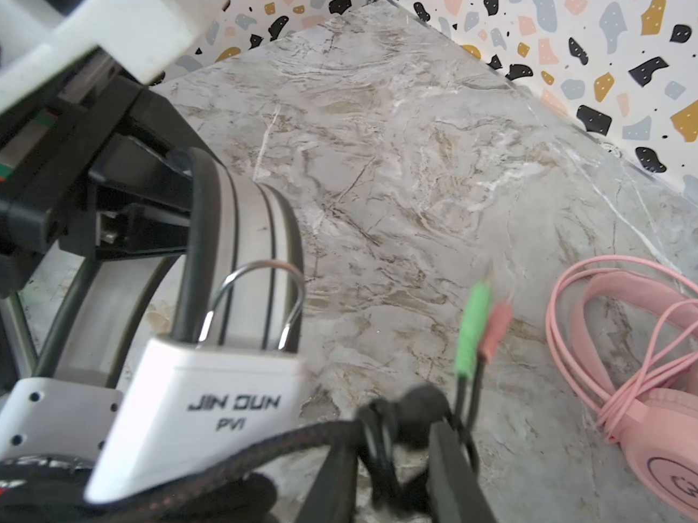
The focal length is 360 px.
(1) Which object, the pink headphones near [696, 421] or pixel [519, 460], has more distance to the camera?
Solution: pixel [519, 460]
(2) Let me know whether pixel [687, 233] is farther from the camera than 7 inches.
Solution: Yes
(3) How far is the pink headphones near [696, 421] located from pixel [196, 206] in inches?
Solution: 13.6
